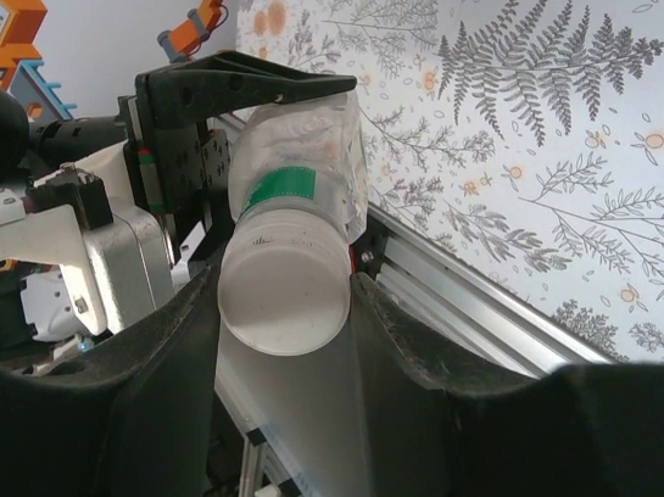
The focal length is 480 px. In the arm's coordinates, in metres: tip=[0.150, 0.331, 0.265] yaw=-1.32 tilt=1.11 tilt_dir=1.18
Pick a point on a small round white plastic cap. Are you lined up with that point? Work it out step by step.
Small round white plastic cap: at (284, 289)
Going straight down, the gripper lands at: (285, 278)
Offset right in the image: about 0.010 m
Offset up in the image: about 0.003 m
Image right, in the arm's axes = (cos(yaw), sin(yaw)) = (cos(-1.32), sin(-1.32)) = (0.248, -0.969)
Image up, in the arm's axes = (-sin(yaw), cos(yaw)) = (0.969, 0.248)
Move = offset right * image right + offset up * image up = 0.010 * (0.248, -0.969) + 0.003 * (0.969, 0.248) = (0.005, -0.009) m
Goal = tip + move = (0.150, 0.331) + (0.005, -0.009) = (0.155, 0.322) m
Length of the move = sqrt(0.005^2 + (-0.009)^2) = 0.010 m
Lined up (within 0.02 m)? 0.010 < 0.02, so yes
